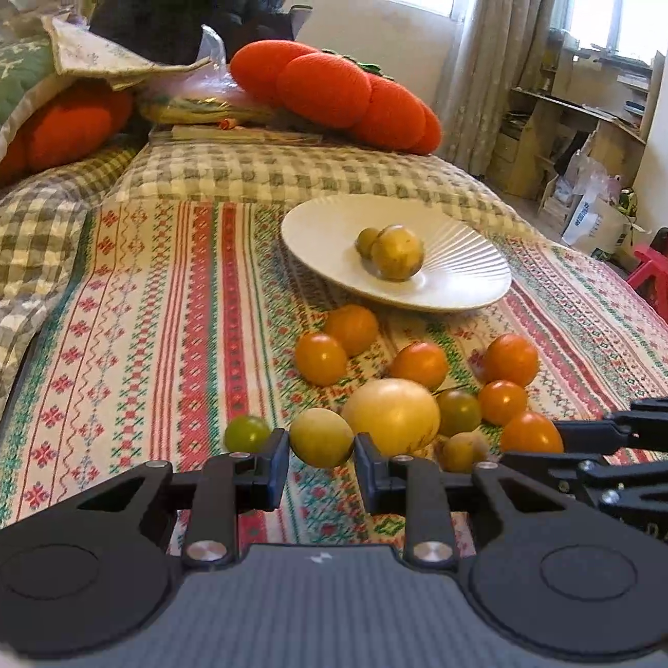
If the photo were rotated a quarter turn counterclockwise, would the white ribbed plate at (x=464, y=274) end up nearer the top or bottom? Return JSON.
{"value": "top"}
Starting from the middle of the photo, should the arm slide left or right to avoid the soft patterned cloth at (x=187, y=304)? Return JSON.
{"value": "right"}
